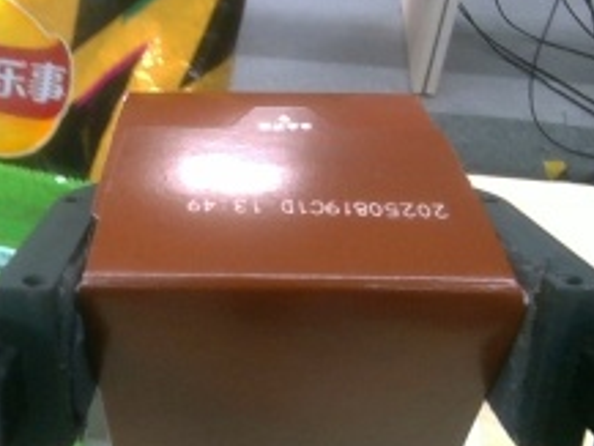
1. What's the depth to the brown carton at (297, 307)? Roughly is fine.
73 millimetres
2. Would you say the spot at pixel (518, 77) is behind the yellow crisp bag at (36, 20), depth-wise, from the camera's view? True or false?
True
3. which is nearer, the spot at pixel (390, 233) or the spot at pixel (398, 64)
The spot at pixel (390, 233)
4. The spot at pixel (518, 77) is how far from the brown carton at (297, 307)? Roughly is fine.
1871 millimetres
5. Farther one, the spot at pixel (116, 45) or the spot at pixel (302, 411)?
The spot at pixel (116, 45)
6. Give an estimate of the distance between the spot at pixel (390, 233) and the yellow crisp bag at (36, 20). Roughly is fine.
133 millimetres
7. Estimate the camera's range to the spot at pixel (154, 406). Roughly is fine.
83 millimetres
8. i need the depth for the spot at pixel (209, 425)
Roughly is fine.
86 millimetres
